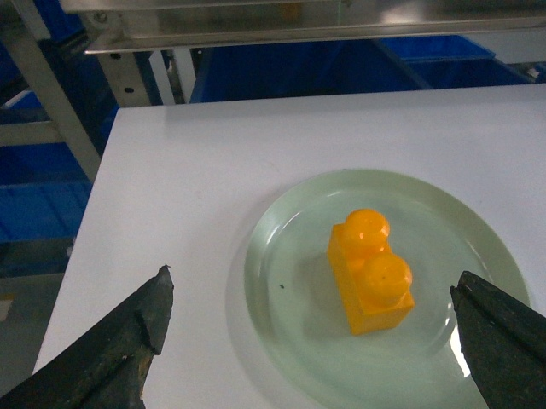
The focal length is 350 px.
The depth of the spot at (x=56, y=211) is 809 mm.
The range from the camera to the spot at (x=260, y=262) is 246 mm.
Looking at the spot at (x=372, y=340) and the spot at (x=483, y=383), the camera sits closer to the spot at (x=483, y=383).
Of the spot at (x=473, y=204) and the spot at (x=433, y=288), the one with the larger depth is the spot at (x=473, y=204).
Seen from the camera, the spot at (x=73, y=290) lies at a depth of 246 mm.
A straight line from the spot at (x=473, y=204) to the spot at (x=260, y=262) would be 188 mm long.
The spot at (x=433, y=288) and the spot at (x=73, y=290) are 254 mm apart.
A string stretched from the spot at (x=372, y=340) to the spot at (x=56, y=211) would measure 837 mm.
